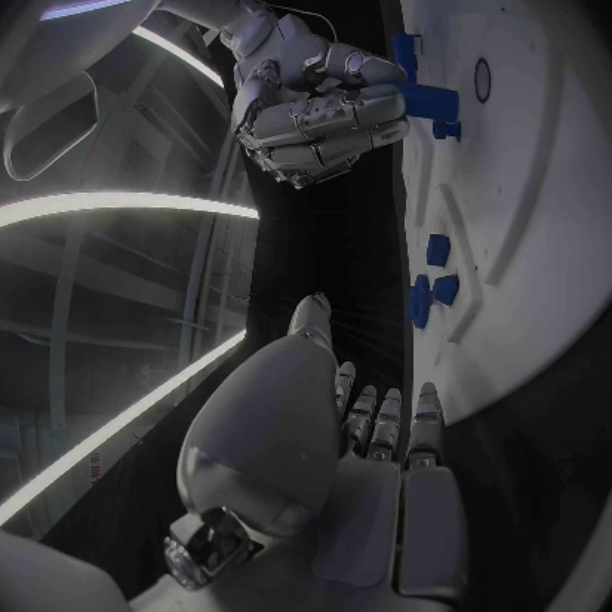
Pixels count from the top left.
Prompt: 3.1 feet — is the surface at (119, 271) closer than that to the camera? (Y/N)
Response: N.

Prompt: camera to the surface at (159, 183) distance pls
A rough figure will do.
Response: 6 feet.

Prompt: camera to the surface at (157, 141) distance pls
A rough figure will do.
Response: 6 feet.

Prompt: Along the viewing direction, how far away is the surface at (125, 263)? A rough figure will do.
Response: 5 feet.

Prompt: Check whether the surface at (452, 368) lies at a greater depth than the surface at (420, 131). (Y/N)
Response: N.

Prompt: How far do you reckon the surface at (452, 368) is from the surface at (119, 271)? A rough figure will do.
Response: 8 feet.

